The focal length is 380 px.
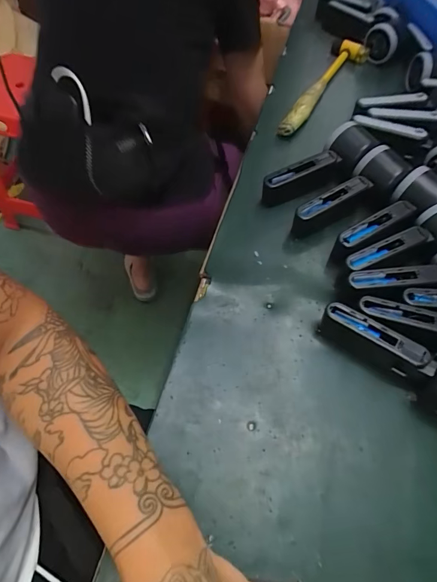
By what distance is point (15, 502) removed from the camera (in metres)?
0.364

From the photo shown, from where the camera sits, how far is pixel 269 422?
370mm

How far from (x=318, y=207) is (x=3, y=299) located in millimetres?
353

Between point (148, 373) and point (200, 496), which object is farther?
point (148, 373)

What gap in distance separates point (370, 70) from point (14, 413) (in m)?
0.724

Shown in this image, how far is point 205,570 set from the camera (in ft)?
0.816

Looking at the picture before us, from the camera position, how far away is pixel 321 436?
361 mm

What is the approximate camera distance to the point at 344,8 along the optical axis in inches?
25.95

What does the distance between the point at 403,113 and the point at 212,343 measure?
1.397ft

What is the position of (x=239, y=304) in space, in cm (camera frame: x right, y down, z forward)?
(2.4, 1.5, 43.5)

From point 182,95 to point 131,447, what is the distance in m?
1.189

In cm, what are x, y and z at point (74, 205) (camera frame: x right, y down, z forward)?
(-23.6, -14.1, 62.5)

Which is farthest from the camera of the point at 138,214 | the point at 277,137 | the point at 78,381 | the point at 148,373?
the point at 148,373

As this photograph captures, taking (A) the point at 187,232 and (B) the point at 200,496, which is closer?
(B) the point at 200,496

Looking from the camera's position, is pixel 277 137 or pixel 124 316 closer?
pixel 277 137

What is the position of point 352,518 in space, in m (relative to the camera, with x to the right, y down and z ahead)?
(0.117, 0.199, 0.331)

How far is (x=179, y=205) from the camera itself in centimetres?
63.4

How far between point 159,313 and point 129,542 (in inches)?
38.82

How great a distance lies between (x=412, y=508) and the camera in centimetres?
33.7

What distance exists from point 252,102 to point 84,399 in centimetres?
100.7

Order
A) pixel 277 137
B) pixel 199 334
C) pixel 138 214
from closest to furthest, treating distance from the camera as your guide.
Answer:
1. pixel 199 334
2. pixel 277 137
3. pixel 138 214

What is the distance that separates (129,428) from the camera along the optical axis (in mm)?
305

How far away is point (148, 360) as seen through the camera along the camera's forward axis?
1.227 m
